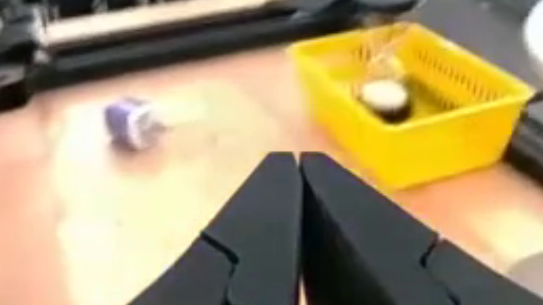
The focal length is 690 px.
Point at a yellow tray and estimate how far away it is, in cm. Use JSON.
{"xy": [428, 144], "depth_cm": 44.0}
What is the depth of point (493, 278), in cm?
6.5
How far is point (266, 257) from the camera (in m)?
0.069
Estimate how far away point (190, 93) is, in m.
0.608
